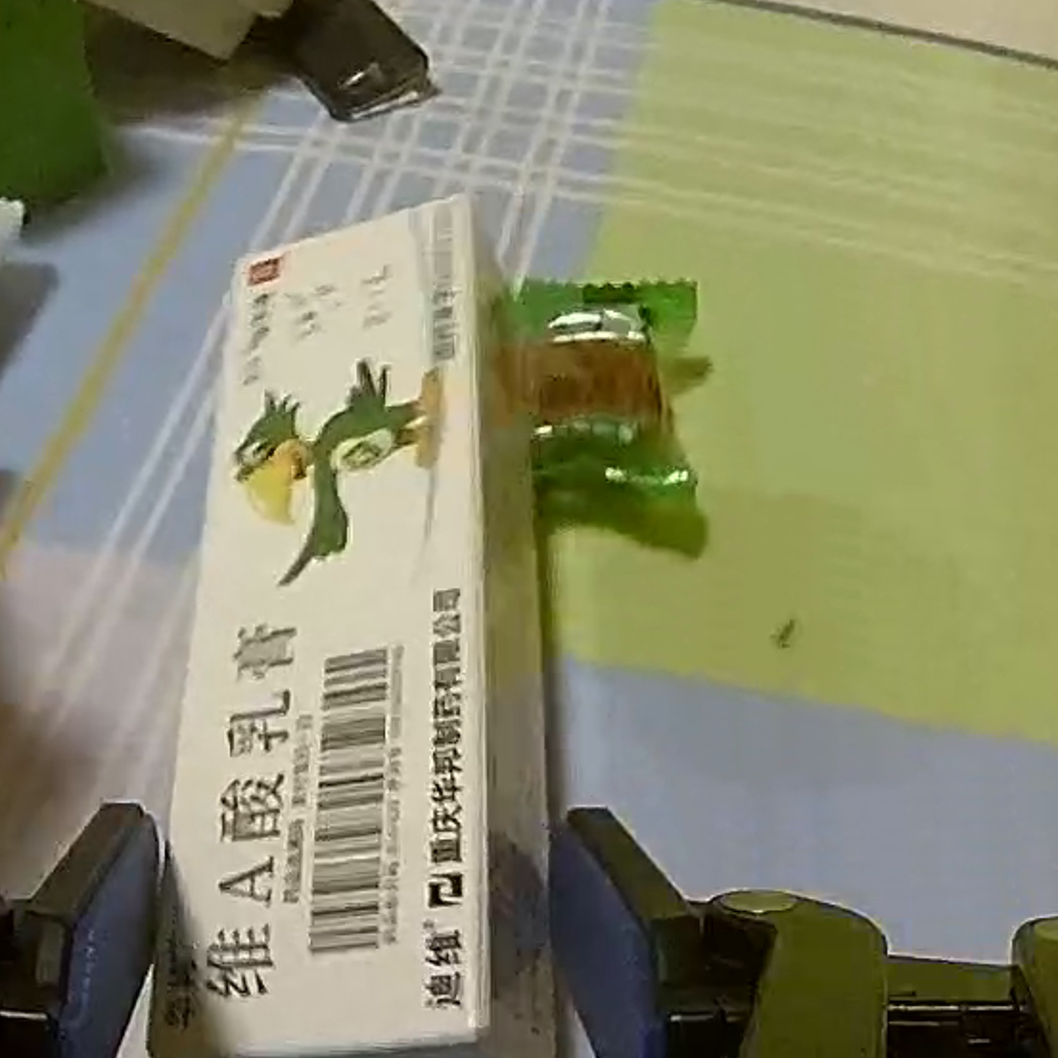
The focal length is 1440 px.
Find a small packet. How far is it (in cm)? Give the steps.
Pixel: (589, 351)
Edges: (603, 282), (603, 518)
Size in the image = 518 - 282 = 236 px
Actual size ≈ 3.7 cm
Depth = focal length × actual size / size in the image = 1440 × 3.7 / 236 = 22.6 cm
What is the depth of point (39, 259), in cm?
26.0
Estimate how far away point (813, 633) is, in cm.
20.3
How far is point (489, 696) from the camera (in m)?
0.16
